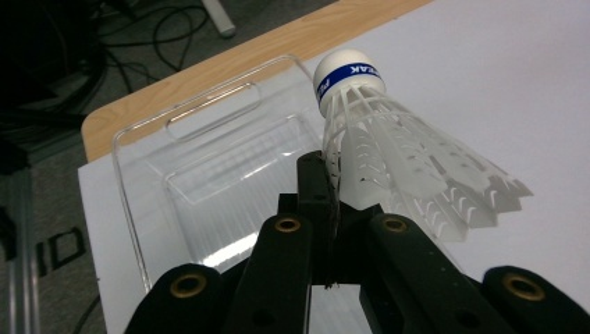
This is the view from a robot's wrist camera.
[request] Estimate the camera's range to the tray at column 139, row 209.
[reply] 0.276m.
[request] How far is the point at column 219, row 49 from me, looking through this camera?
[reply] 1.295m.
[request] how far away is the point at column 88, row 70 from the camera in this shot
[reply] 1.282m.
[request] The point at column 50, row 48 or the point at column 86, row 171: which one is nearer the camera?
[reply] The point at column 86, row 171.
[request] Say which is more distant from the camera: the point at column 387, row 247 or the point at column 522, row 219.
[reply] The point at column 522, row 219.
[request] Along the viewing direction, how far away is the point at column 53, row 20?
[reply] 1.049m.
